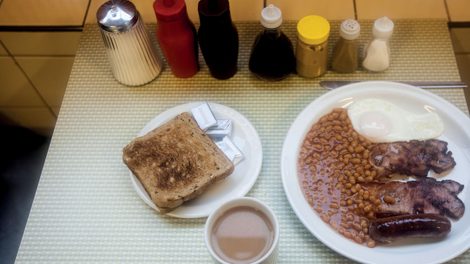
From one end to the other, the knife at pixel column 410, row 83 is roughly 0.216 m.
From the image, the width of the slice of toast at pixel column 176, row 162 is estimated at 0.115 m.
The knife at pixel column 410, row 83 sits 0.627 m from the camera.
